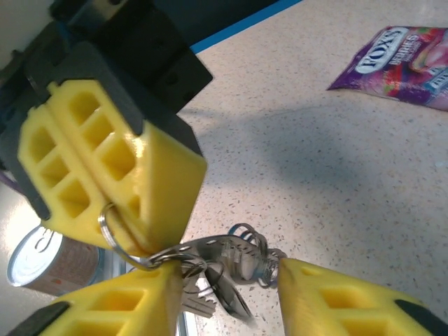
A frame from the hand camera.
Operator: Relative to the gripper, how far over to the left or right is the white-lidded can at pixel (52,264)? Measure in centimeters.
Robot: 18 cm left
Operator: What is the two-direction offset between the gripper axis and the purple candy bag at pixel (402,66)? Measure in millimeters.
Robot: 211 mm right / 41 mm up
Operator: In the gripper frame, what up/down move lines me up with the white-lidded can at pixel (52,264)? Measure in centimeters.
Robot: 14 cm down
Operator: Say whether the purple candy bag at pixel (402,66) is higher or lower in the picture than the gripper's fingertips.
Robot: higher
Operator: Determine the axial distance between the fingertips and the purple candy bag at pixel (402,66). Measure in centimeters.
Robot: 28 cm
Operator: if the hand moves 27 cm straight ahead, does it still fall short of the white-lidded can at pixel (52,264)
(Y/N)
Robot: N
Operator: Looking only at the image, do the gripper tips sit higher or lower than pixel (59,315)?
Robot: higher
